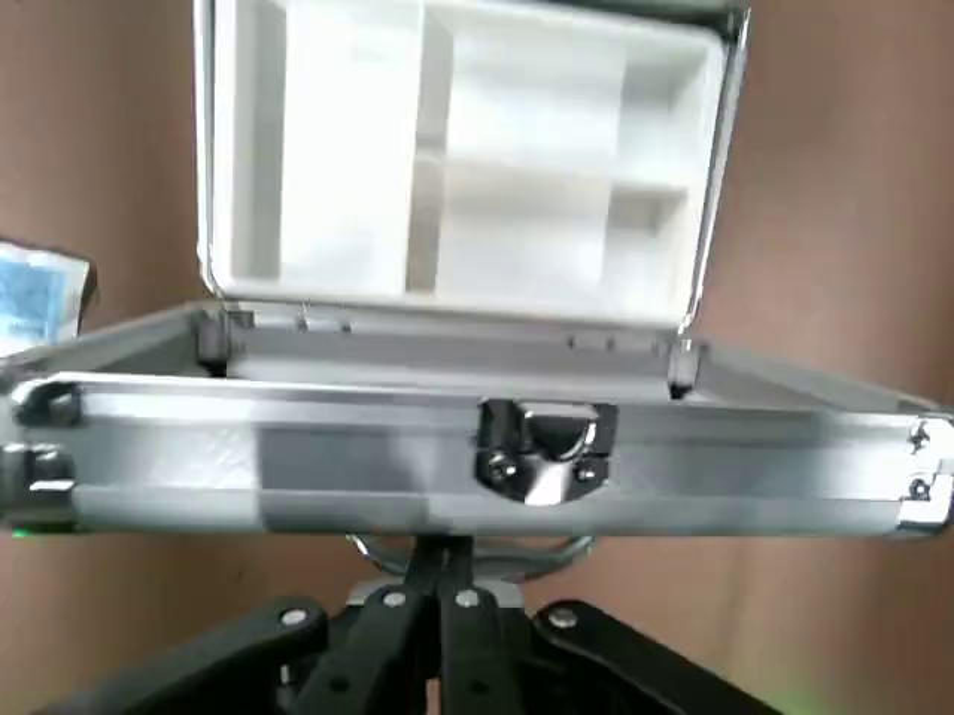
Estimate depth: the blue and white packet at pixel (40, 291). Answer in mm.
Approximately 359 millimetres
